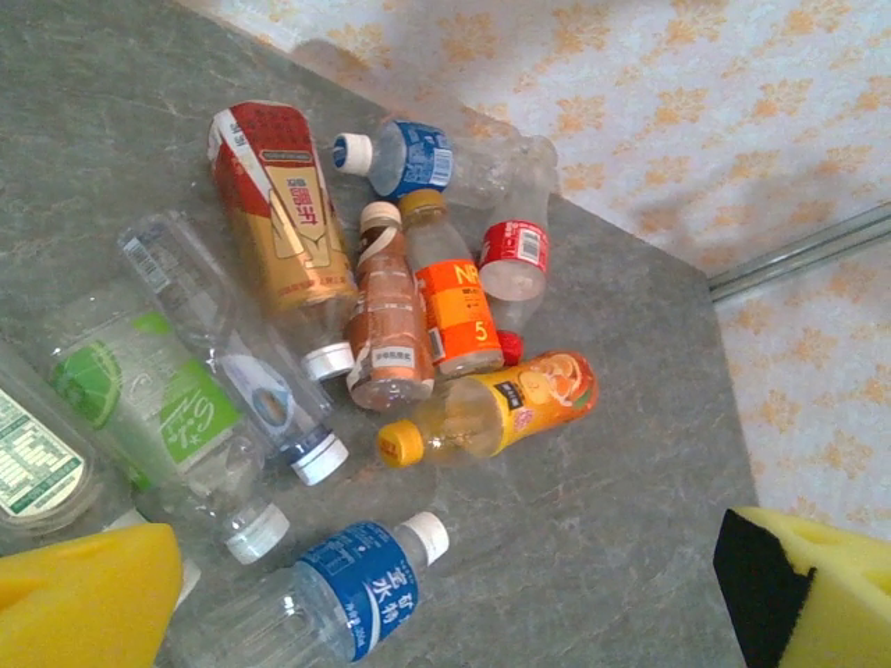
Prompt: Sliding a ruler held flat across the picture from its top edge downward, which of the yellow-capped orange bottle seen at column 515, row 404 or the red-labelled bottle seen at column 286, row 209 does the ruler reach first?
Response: the red-labelled bottle

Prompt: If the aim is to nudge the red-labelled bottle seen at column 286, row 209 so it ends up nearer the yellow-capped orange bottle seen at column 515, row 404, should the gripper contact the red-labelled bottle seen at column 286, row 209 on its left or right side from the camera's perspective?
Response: left

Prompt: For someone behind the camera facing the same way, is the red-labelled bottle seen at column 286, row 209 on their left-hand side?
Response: yes

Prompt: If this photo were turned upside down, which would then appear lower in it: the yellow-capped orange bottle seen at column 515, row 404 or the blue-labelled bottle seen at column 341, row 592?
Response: the yellow-capped orange bottle

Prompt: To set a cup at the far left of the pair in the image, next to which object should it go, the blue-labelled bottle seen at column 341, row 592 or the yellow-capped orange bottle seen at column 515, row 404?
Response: the blue-labelled bottle

